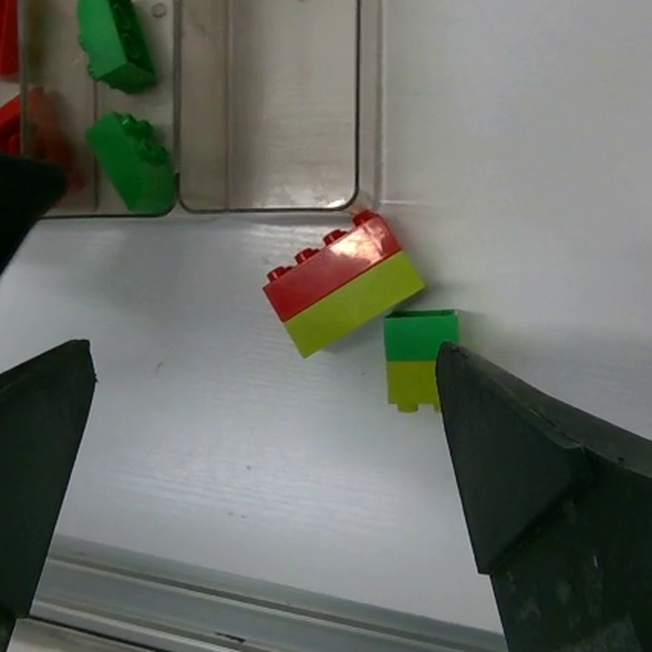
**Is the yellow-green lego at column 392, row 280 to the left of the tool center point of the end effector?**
No

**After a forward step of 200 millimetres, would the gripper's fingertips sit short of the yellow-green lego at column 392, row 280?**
No

